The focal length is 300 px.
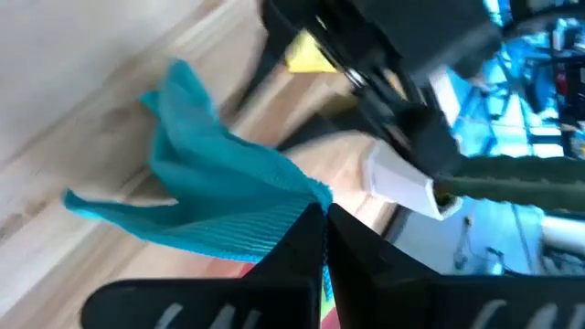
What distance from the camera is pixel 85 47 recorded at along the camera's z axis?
285 millimetres

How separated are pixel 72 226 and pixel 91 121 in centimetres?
10.5

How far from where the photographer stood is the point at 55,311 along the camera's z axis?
0.285m

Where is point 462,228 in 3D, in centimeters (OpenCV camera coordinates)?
(158.6, 58.3, 275.6)

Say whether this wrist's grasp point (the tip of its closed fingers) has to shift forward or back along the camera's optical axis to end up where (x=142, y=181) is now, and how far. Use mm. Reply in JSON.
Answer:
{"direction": "forward", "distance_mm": 218}

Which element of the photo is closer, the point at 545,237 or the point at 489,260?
the point at 489,260

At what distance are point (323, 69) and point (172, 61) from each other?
0.778 feet

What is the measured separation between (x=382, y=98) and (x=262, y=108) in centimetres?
25.2

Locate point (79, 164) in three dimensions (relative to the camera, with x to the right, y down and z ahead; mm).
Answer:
(-210, -2, 289)

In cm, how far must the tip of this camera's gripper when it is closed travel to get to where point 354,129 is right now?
11.7

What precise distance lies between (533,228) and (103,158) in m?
4.768

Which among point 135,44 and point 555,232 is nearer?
point 135,44

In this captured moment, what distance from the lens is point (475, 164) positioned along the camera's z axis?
0.433 meters

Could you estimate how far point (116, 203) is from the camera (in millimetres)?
287

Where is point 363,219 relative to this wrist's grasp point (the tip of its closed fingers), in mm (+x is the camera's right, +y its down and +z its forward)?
(127, 88, 476)

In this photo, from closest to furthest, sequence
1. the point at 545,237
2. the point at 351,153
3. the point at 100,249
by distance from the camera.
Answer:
the point at 100,249 → the point at 351,153 → the point at 545,237

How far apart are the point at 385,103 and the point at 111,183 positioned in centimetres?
28.1

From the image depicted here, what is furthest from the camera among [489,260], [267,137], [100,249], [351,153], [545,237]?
[545,237]

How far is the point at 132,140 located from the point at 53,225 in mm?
107

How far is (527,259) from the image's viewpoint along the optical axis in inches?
152.47

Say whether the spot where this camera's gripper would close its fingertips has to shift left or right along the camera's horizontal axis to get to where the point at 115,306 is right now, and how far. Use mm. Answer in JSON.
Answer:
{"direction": "left", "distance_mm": 32}

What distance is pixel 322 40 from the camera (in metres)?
0.174

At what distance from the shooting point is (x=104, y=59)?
295mm

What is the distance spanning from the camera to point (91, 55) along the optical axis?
289mm

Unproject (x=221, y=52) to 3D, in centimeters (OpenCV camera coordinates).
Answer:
(-9.0, -14.3, 37.3)

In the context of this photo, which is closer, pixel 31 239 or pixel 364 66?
pixel 364 66

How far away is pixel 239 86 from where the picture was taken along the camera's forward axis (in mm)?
393
